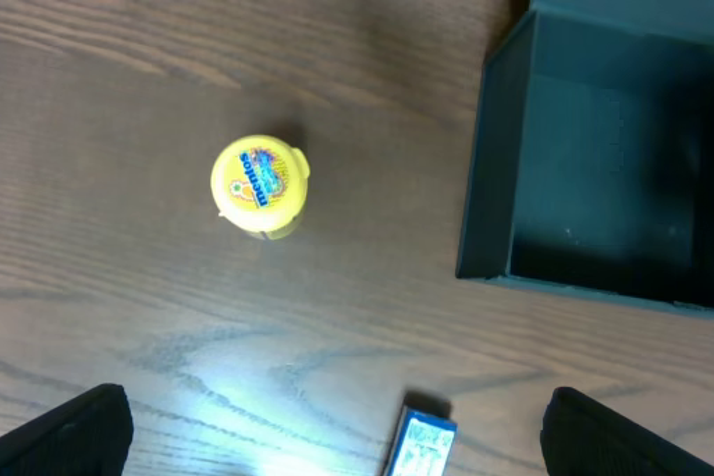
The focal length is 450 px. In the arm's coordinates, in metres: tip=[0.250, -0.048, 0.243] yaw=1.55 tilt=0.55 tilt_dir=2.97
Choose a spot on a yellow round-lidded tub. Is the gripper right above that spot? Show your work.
Yellow round-lidded tub: pixel (260, 169)
Going straight down, the gripper lands at: (299, 324)
Error right in the image ~ -0.026 m
Error up in the image ~ 0.094 m
Image right, in the arm's axes = (cos(yaw), sin(yaw)) = (cos(1.55), sin(1.55)) = (0.021, 1.000)
Image up, in the arm's axes = (-sin(yaw), cos(yaw)) = (-1.000, 0.021)
Move = error right * image right + error up * image up = -0.026 * (0.021, 1.000) + 0.094 * (-1.000, 0.021) = (-0.095, -0.024) m
Target = tip + move = (0.250, -0.048) + (-0.095, -0.024) = (0.155, -0.072) m
Distance to move = sqrt((-0.095)**2 + (-0.024)**2) = 0.098 m
Lined up (within 0.02 m)? 0.098 >= 0.02, so no
